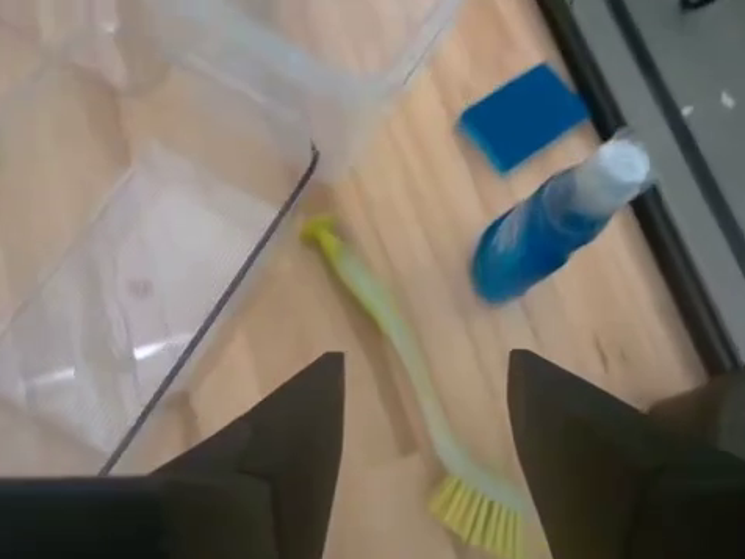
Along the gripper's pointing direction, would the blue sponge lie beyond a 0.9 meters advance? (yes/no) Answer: No.
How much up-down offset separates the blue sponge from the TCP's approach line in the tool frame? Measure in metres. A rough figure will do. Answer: up by 0.04
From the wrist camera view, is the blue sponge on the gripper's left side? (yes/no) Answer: No.
